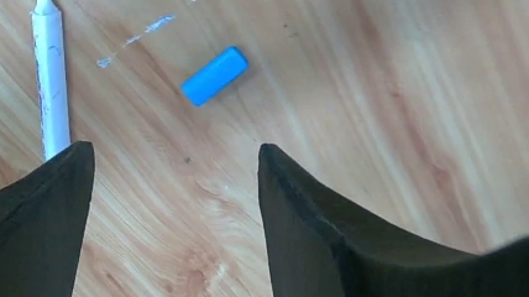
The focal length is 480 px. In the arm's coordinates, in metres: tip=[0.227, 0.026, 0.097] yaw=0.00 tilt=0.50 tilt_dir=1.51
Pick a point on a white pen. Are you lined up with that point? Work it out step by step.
White pen: pixel (46, 17)
Going straight down, the gripper lands at: (176, 69)
Error right in the picture ≈ -0.055 m
Error up in the picture ≈ 0.027 m
Picture right, in the arm's axes = (cos(yaw), sin(yaw)) = (cos(0.00), sin(0.00)) = (1.000, 0.000)
Picture up, in the arm's axes = (-sin(yaw), cos(yaw)) = (0.000, 1.000)
Move = error right · picture right + error up · picture up = -0.055 · (1.000, 0.000) + 0.027 · (0.000, 1.000) = (-0.055, 0.027) m
New position = tip + move = (0.227, 0.026) + (-0.055, 0.027) = (0.172, 0.053) m
Length of the move = √((-0.055)² + 0.027²) = 0.061 m
Lined up (within 0.02 m)? 0.061 ≥ 0.02, so no
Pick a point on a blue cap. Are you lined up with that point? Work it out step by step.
Blue cap: pixel (230, 63)
Going straight down, the gripper lands at: (176, 69)
Error right in the picture ≈ 0.025 m
Error up in the picture ≈ 0.005 m
Picture right, in the arm's axes = (cos(yaw), sin(yaw)) = (cos(0.00), sin(0.00)) = (1.000, 0.000)
Picture up, in the arm's axes = (-sin(yaw), cos(yaw)) = (0.000, 1.000)
Move = error right · picture right + error up · picture up = 0.025 · (1.000, 0.000) + 0.005 · (0.000, 1.000) = (0.025, 0.005) m
New position = tip + move = (0.227, 0.026) + (0.025, 0.005) = (0.252, 0.031) m
Length of the move = √(0.025² + 0.005²) = 0.025 m
Lined up (within 0.02 m)? 0.025 ≥ 0.02, so no
